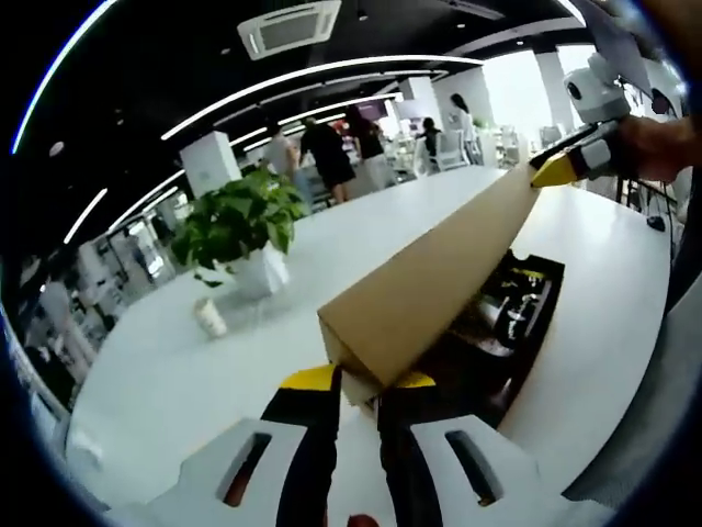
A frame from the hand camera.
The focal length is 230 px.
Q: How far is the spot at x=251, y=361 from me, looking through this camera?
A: Close to 0.375 m.
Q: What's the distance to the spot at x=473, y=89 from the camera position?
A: It's 4.168 m away.
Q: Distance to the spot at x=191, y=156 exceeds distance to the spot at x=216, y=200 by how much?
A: 3.496 m farther.
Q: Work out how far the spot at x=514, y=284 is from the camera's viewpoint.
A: 0.262 m.
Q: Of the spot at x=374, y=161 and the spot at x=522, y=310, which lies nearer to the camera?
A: The spot at x=522, y=310 is nearer the lens.
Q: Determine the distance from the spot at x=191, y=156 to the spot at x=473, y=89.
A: Looks like 7.049 m.
